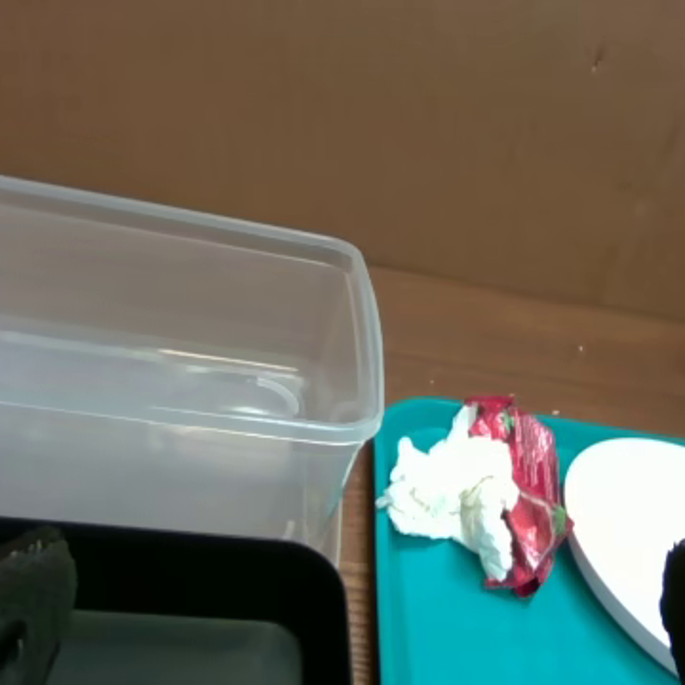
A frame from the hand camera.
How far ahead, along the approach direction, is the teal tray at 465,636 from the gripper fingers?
~123 mm

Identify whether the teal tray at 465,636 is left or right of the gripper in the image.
Right

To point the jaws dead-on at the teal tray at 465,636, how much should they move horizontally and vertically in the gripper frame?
Right by 44 mm, then down by 171 mm

